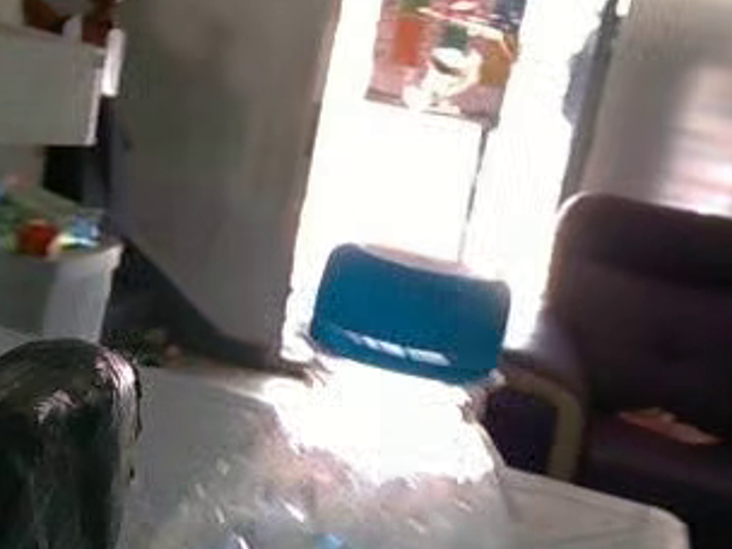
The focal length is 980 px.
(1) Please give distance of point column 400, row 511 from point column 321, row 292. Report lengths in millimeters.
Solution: around 35 millimeters
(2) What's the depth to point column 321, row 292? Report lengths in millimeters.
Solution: around 145 millimeters
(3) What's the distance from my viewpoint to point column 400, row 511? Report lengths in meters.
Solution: around 0.143 meters
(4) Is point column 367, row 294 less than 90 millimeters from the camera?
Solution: no
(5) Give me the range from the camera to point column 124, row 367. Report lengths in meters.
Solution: around 0.104 meters
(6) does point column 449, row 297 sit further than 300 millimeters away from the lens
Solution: no
